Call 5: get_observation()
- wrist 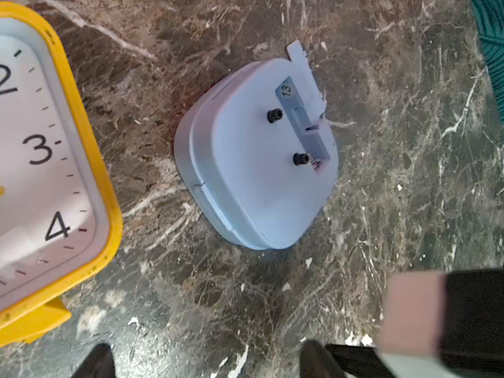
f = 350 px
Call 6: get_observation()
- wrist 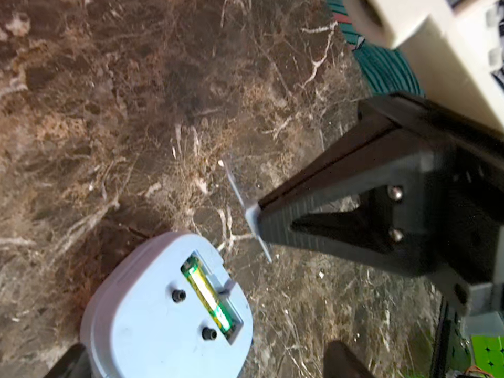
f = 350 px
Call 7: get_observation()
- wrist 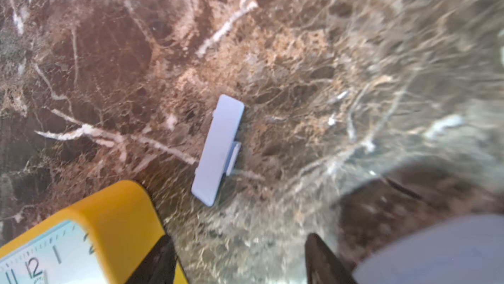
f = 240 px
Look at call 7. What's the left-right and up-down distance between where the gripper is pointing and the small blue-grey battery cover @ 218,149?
left: 0.011 m; up: 0.008 m
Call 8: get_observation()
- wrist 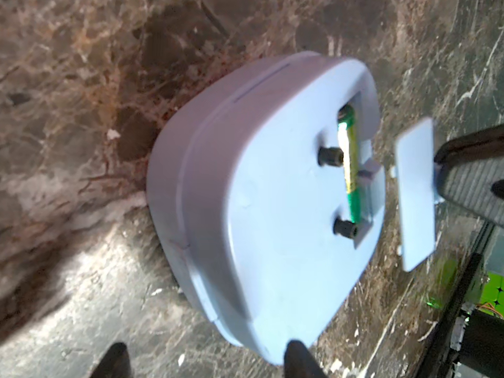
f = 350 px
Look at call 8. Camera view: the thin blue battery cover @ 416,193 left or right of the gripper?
right
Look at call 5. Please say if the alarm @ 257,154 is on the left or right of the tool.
right
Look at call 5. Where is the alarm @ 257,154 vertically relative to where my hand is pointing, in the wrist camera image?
up: 0.005 m
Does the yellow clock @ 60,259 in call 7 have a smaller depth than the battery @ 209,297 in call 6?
yep
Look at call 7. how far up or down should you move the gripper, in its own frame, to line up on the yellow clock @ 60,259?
down: 0.032 m
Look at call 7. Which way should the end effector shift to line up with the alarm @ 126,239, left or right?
left
